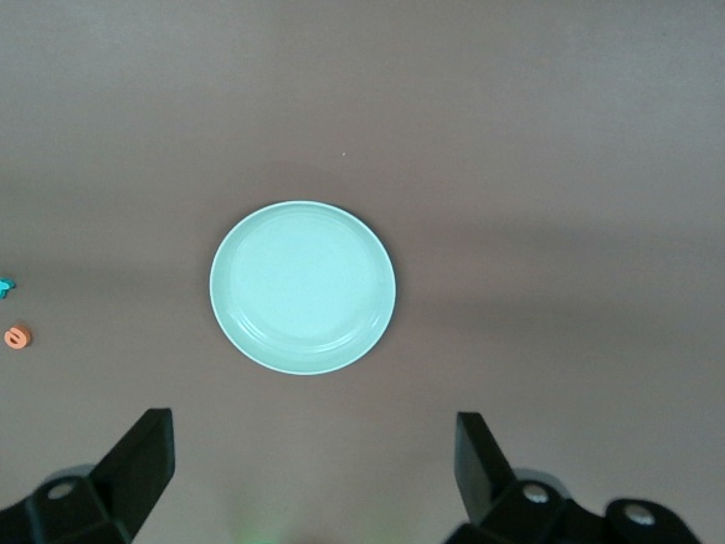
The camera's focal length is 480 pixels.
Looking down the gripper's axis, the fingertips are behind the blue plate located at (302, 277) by 0.369 metres.
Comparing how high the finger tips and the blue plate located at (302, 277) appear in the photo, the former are lower.
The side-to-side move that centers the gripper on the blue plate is 0.039 metres to the left.
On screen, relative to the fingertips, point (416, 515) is lower.
